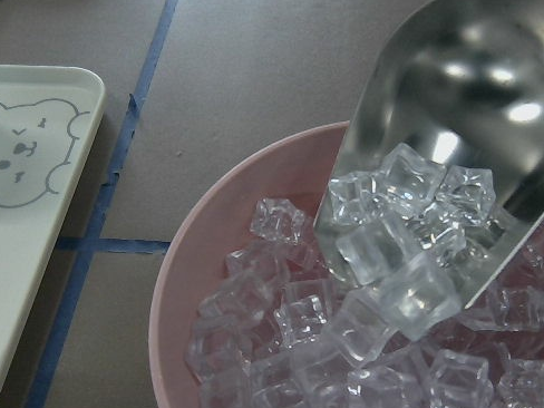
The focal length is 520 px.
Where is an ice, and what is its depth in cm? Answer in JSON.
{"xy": [409, 178], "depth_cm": 19.7}
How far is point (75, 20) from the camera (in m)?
0.449
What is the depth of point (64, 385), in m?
0.275
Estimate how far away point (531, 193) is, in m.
0.202
